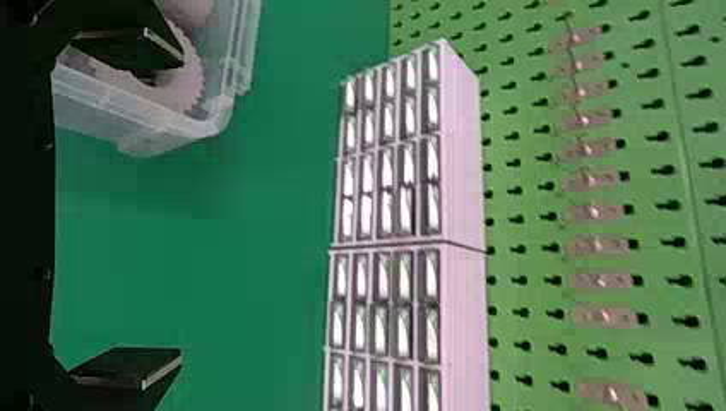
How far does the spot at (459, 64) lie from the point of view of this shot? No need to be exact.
about 25 inches
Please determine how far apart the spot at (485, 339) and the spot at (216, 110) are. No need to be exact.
about 20 inches
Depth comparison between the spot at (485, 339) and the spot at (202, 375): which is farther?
the spot at (485, 339)
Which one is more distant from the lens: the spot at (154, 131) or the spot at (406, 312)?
the spot at (406, 312)
